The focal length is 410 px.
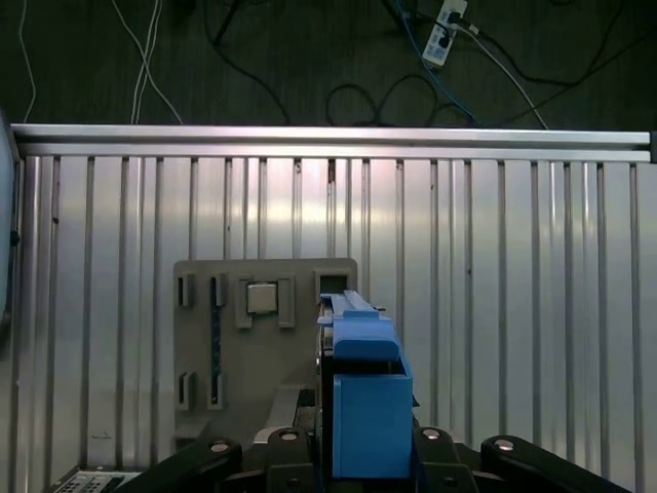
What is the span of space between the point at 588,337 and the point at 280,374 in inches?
14.23

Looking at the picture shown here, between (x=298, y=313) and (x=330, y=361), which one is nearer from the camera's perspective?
(x=330, y=361)

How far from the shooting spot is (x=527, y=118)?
1.340m

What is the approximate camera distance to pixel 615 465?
467mm

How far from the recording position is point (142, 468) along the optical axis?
0.454m

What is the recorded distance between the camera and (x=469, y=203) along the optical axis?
0.481m

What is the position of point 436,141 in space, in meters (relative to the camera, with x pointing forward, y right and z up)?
(0.479, 0.130, 0.130)

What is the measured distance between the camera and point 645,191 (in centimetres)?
48.2

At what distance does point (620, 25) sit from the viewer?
1366 millimetres

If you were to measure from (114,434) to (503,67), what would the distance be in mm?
1470

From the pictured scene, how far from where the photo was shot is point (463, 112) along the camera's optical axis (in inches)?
52.72

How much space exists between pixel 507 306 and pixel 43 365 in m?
0.540

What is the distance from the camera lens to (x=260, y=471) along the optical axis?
102mm

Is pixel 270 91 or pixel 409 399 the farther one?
pixel 270 91

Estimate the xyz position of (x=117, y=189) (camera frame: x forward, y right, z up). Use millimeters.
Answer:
(471, -243, 72)

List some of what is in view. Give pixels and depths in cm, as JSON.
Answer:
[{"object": "grey fixture", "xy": [268, 350], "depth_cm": 45.7}]

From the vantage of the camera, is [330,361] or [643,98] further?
[643,98]

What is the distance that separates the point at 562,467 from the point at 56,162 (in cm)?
55.3
